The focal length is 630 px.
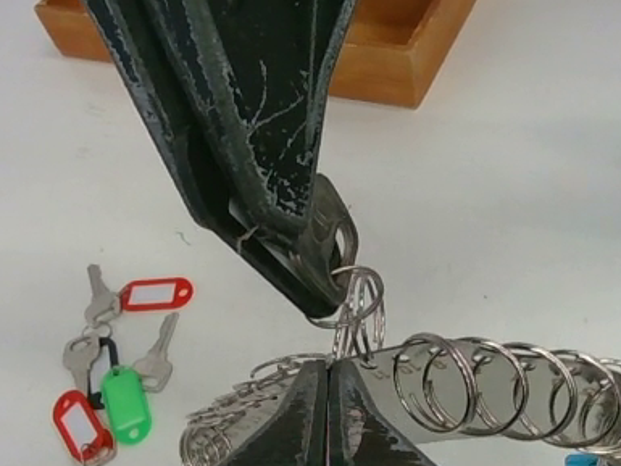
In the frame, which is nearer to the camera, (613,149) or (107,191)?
(613,149)

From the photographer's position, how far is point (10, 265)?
0.446m

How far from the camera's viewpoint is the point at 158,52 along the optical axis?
0.321ft

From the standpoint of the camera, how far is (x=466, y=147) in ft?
1.388

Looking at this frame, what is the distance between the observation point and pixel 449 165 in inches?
16.36

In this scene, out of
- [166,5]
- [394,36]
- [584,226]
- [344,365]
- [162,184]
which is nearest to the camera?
[166,5]

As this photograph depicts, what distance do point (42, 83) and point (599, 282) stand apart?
0.494 m

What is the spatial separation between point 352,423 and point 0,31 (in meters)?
0.681

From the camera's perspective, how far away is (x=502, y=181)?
39.8cm

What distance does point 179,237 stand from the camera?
0.427m

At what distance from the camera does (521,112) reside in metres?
0.433

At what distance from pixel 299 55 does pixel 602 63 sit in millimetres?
405

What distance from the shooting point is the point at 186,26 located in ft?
0.298

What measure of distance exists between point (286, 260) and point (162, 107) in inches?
1.25

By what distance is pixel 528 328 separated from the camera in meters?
0.330

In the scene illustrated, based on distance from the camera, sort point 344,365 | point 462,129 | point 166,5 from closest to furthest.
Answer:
point 166,5, point 344,365, point 462,129

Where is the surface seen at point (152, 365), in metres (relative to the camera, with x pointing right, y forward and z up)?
(-0.092, 0.364, -0.077)

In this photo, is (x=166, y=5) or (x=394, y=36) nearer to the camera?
(x=166, y=5)

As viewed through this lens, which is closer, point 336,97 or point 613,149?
point 613,149

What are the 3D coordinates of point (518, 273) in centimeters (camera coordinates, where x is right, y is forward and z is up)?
(11.9, 35.3, -2.3)

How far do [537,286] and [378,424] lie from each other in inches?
10.69

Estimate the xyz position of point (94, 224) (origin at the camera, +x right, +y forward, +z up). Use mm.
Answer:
(-152, 453, 5)

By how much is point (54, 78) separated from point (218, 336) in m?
0.340
